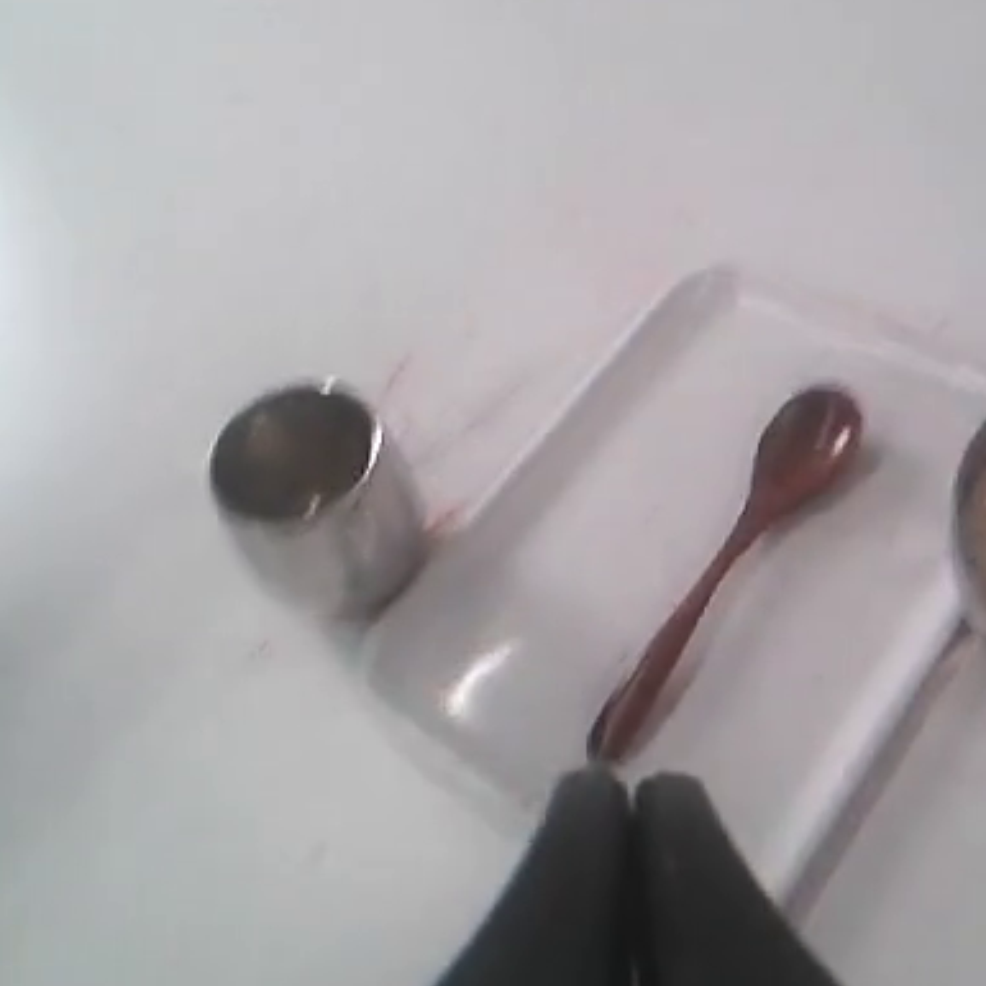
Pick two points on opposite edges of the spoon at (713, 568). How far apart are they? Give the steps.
Physical span ≈ 17.3 cm
Edges: (597, 715), (851, 394)
Apparent span = √((851 − 597)² + (715 − 394)²) = 409 px
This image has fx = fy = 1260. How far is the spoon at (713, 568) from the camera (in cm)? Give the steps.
Depth = focal length × physical span / apparent span = 1260 × 17.3 / 409 = 53.3 cm
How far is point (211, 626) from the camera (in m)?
0.551
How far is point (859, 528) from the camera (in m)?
0.530
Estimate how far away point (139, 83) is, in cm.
78.4
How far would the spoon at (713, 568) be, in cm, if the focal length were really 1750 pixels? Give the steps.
Depth = focal length × physical span / apparent span = 1750 × 17.3 / 409 = 74.0 cm
